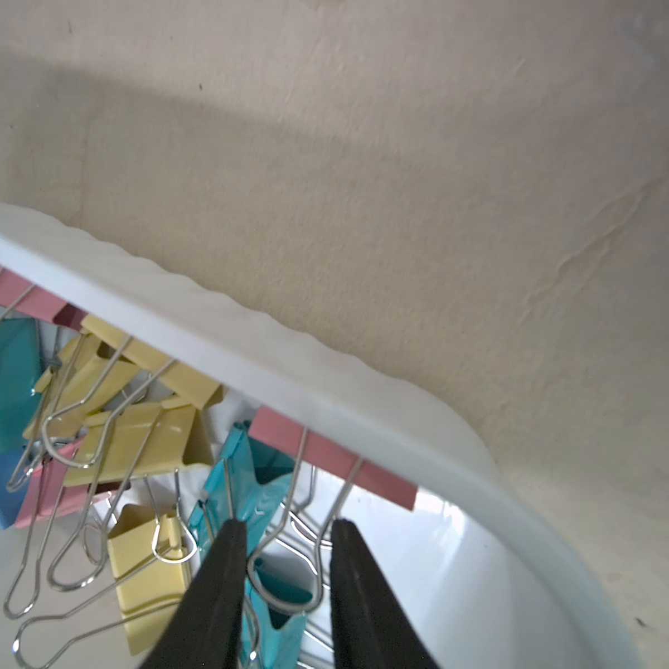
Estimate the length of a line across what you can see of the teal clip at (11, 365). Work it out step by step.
Physical size: about 5.1 cm
Edges: (5, 319), (22, 448)
Apparent size = sqrt((22 - 5)^2 + (448 - 319)^2) = 130 px
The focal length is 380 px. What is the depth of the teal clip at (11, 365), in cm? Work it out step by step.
Distance from the camera = focal length * physical size / apparent size = 380 * 5.1 / 130 = 14.9 cm
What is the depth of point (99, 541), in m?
0.173
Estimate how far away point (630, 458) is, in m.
0.103
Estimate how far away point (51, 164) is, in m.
0.153
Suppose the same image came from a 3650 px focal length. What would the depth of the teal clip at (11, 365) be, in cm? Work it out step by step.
Distance from the camera = focal length * physical size / apparent size = 3650 * 5.1 / 130 = 143.2 cm
